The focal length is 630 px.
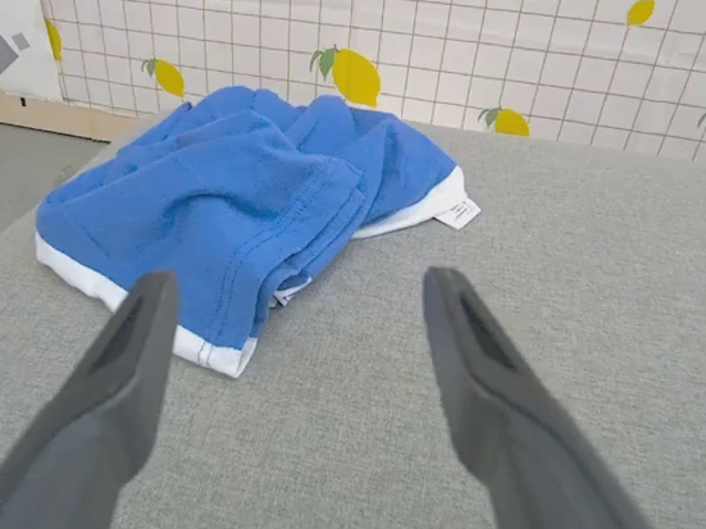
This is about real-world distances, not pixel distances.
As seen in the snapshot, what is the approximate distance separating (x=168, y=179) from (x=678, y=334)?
0.252m

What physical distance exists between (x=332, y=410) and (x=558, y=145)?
33.9 cm

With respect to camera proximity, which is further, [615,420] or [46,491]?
[615,420]

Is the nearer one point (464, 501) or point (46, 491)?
point (46, 491)

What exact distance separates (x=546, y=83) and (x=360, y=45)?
0.281 metres

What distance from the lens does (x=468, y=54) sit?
0.945 metres

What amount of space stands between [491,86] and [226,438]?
32.80 inches

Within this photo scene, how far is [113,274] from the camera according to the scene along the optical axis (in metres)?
0.301

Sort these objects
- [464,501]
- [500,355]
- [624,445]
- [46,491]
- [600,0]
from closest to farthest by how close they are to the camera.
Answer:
1. [46,491]
2. [500,355]
3. [464,501]
4. [624,445]
5. [600,0]

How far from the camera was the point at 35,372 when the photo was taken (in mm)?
274

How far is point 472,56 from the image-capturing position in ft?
3.108

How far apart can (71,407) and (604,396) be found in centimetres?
25.3

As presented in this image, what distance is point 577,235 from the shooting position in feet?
1.242

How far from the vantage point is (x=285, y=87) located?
1022 millimetres

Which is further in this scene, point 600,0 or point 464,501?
point 600,0

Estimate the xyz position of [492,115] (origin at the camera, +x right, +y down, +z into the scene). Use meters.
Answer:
(0.211, -0.232, 0.990)

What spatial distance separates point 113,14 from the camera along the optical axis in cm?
100.1

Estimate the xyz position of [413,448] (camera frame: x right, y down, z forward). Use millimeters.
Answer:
(23, 73, 255)

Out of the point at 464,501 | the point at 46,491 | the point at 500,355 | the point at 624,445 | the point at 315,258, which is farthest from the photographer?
the point at 315,258

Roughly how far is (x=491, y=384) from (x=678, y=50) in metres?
0.963

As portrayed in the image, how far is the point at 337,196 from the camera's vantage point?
0.321 meters

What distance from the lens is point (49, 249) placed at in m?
0.317

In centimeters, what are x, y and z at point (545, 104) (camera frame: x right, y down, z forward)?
(28.4, -24.2, 97.0)
